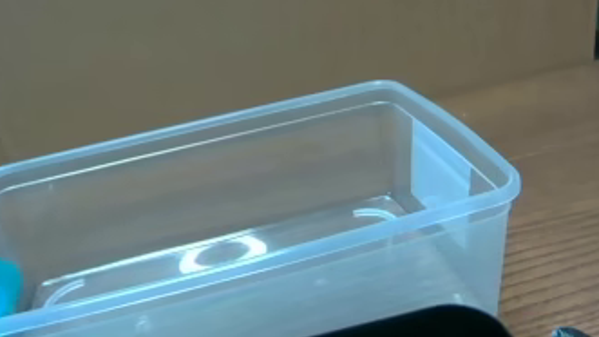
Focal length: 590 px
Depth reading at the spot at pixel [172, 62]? 22.9 inches
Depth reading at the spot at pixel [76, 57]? 21.9 inches
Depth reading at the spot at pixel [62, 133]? 23.2 inches
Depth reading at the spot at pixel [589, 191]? 18.3 inches
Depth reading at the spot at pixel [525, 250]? 16.2 inches
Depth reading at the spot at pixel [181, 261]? 17.7 inches
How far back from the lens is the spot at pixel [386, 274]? 11.9 inches
